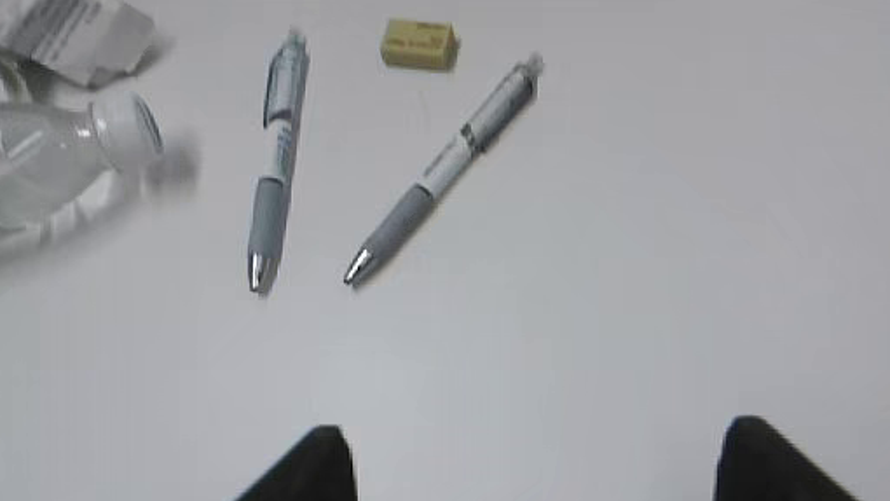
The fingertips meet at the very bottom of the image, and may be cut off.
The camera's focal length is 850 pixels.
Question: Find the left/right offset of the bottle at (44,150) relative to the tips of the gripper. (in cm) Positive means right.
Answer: -20.0

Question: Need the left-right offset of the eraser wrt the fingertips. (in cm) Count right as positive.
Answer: -5.4

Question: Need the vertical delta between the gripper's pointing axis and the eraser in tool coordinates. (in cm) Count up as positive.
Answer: 1.8

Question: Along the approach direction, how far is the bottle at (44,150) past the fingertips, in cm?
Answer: 25.9

